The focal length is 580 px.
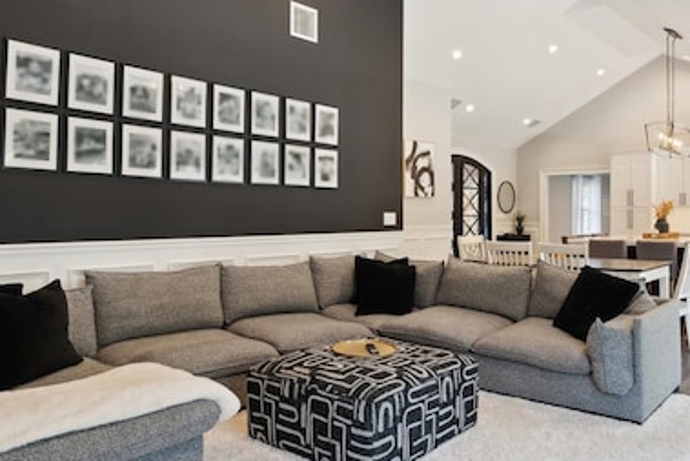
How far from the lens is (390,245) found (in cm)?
604

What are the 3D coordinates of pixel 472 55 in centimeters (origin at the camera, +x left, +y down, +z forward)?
(-175, -239, 766)

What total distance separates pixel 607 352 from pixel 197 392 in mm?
2171

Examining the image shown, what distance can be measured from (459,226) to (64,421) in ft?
28.8

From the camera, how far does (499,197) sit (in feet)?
36.4

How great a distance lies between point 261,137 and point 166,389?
2.73 meters

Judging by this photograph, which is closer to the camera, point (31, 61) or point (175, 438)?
point (175, 438)

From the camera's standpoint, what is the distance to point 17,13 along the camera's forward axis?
365 cm

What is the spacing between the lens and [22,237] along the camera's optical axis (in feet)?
12.2

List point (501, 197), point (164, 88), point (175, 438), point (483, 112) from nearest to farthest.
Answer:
point (175, 438), point (164, 88), point (483, 112), point (501, 197)

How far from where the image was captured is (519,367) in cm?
364

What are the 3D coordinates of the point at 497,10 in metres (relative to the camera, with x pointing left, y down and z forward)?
(-1.93, -2.79, 7.00)

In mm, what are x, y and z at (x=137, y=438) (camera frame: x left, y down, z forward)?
(792, 805, 2456)

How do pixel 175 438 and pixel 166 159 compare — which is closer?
pixel 175 438

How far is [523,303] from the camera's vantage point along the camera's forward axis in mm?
4239

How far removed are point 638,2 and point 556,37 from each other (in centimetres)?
205

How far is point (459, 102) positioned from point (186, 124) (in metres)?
5.26

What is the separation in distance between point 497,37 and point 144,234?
17.7 ft

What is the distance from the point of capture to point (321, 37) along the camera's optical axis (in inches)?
210

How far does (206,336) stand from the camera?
3842mm

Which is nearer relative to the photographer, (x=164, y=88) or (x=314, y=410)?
(x=314, y=410)

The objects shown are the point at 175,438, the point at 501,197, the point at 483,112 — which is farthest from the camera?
the point at 501,197

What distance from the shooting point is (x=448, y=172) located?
7935 millimetres
